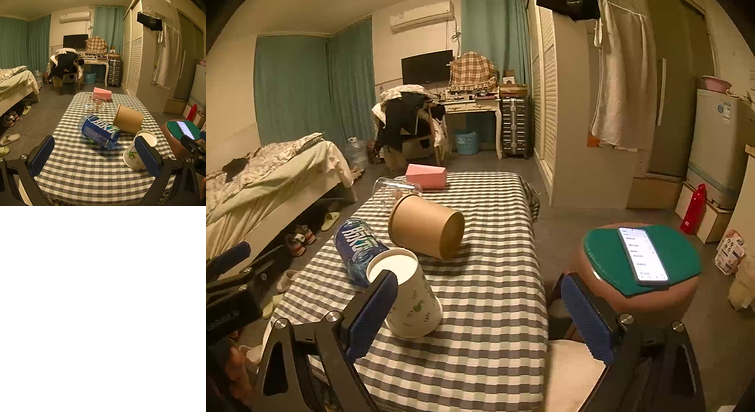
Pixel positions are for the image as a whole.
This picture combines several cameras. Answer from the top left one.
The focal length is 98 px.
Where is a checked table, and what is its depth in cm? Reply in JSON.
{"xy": [82, 171], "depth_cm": 18.8}
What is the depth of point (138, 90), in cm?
127.7
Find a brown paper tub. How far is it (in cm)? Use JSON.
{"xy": [127, 120], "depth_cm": 27.5}
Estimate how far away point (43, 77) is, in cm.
249.4
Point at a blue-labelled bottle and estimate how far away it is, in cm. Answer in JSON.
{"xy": [99, 131], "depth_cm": 23.3}
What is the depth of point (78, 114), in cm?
39.8
